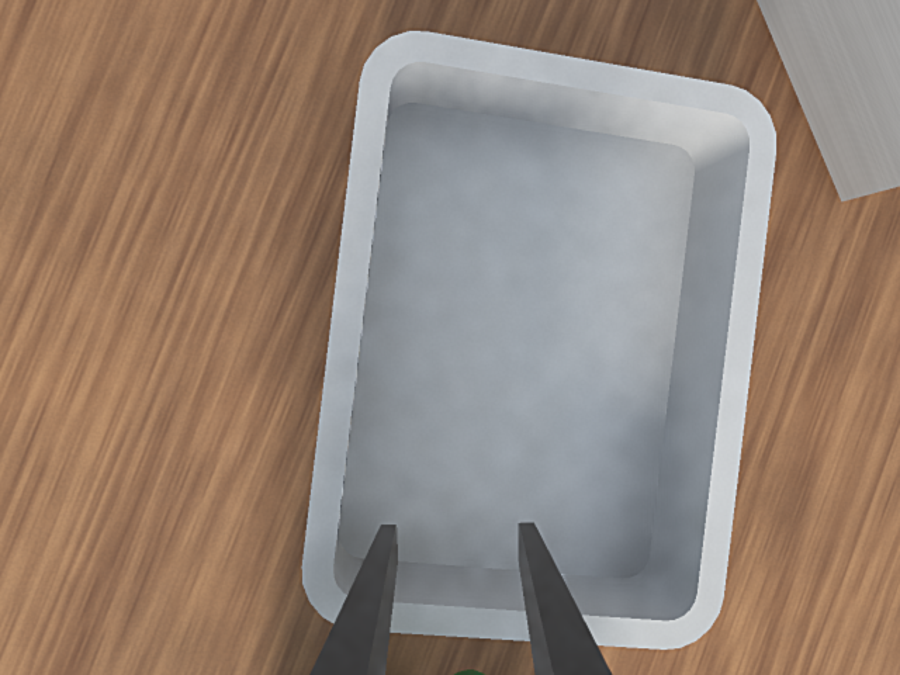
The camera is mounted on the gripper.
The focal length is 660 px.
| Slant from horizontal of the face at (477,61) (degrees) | 0 |
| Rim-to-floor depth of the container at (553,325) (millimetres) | 30 |
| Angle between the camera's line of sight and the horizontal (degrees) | 83 |
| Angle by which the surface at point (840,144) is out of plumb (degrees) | 0 |
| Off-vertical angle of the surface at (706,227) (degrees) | 0 |
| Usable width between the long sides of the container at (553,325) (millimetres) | 96 |
